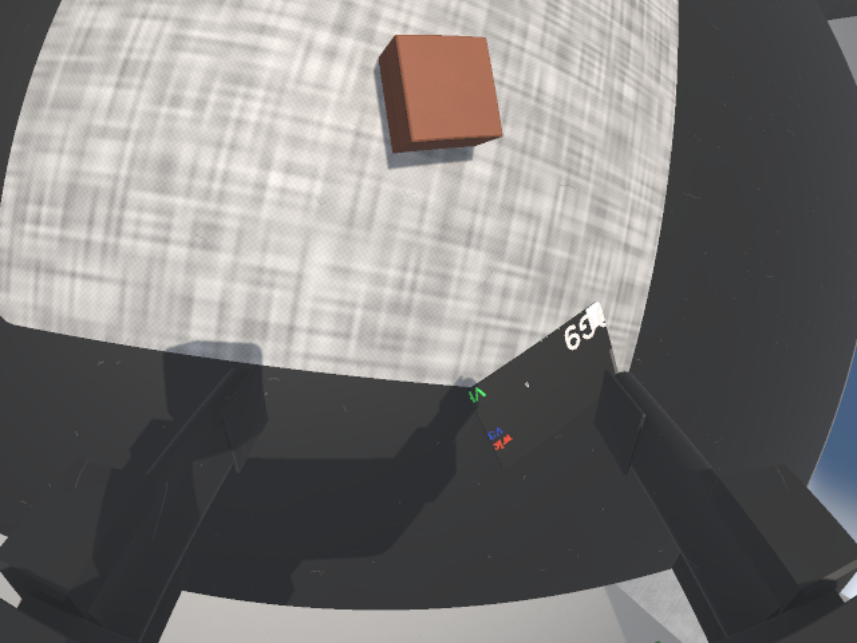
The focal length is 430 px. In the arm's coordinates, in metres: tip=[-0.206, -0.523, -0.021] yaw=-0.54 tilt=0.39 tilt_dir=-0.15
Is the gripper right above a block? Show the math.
Block: pixel (438, 93)
Where the gripper would land: (372, 339)
Gap right in the image ≈ 0.017 m
Gap up in the image ≈ 0.094 m
Image right, in the arm's axes = (cos(yaw), sin(yaw)) = (cos(-0.54), sin(-0.54)) = (0.858, -0.514)
Image up, in the arm's axes = (-sin(yaw), cos(yaw)) = (0.514, 0.858)
Move = gap right × image right + gap up × image up = 0.017 × (0.858, -0.514) + 0.094 × (0.514, 0.858) = (0.063, 0.072) m
New position = tip + move = (-0.206, -0.523) + (0.063, 0.072) = (-0.143, -0.451) m
Length of the move = √(0.063² + 0.072²) = 0.096 m
Lined up (within 0.02 m)? 0.096 ≥ 0.02, so no
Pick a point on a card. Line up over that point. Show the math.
Card: pixel (545, 386)
Where the gripper would land: (372, 339)
Gap right in the image ≈ 0.088 m
Gap up in the image ≈ -0.031 m
Image right, in the arm's axes = (cos(yaw), sin(yaw)) = (cos(-0.54), sin(-0.54)) = (0.858, -0.514)
Image up, in the arm's axes = (-sin(yaw), cos(yaw)) = (0.514, 0.858)
Move = gap right × image right + gap up × image up = 0.088 × (0.858, -0.514) + (-0.031) × (0.514, 0.858) = (0.060, -0.072) m
New position = tip + move = (-0.206, -0.523) + (0.060, -0.072) = (-0.146, -0.595) m
Length of the move = √(0.060² + (-0.072)²) = 0.094 m
Lined up to begin with (within 0.02 m)? 0.094 ≥ 0.02, so no
